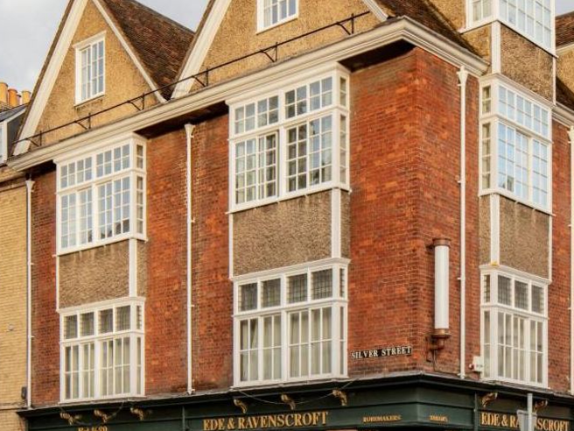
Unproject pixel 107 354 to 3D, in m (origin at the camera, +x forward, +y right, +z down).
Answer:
(27.08, -4.15, 3.21)

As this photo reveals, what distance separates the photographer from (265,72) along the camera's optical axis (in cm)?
2361

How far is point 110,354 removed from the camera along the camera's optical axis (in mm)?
26980

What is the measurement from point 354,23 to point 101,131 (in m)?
7.79

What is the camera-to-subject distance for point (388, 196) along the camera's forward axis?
70.5 feet

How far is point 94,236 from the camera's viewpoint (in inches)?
1092

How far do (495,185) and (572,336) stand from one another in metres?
4.50

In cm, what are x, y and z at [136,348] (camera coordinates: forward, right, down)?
(2622, -336, 298)

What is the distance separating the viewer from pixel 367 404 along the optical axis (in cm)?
2109

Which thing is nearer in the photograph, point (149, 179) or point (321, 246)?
point (321, 246)

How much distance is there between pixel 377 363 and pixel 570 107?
28.7 feet

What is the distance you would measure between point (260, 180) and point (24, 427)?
32.5 feet

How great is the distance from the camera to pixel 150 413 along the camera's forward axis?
2560 centimetres

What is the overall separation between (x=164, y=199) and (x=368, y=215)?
6.18 m

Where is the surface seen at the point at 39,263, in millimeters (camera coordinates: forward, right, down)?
(29382, -6146, 1197)

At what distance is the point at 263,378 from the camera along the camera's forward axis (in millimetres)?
23093

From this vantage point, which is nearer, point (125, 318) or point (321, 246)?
point (321, 246)

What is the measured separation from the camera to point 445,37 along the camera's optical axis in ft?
72.3

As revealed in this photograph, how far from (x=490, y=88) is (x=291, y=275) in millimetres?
5444

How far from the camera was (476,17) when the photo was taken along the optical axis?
930 inches
